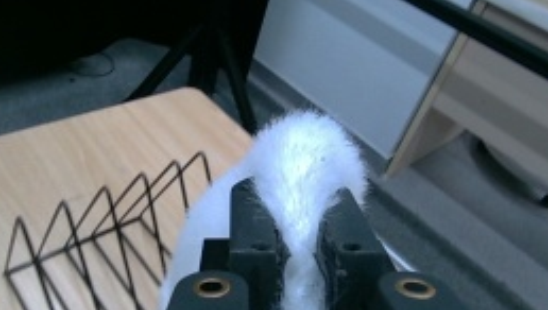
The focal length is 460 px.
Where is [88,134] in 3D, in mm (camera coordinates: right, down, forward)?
(-260, -28, 633)

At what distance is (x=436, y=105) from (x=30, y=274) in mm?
1321

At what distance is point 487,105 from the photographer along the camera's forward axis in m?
1.393

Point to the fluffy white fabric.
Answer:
(300, 170)

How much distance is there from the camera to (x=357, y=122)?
169.8 cm

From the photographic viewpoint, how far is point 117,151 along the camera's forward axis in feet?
2.042

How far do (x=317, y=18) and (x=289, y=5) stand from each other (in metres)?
0.136

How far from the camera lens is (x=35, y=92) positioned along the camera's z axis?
164.5cm

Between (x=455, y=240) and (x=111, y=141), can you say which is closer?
(x=111, y=141)

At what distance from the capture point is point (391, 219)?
5.034 feet

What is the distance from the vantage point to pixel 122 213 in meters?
0.543

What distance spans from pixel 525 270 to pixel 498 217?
22.7 cm

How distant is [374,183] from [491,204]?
447 millimetres

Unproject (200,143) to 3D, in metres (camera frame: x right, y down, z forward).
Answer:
(-0.108, -0.016, 0.677)

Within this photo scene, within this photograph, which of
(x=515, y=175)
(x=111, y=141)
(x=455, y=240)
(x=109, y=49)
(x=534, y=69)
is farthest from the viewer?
(x=109, y=49)

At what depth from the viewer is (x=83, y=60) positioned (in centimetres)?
186.3

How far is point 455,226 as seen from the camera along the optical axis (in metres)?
1.578

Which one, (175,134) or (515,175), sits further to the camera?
(515,175)
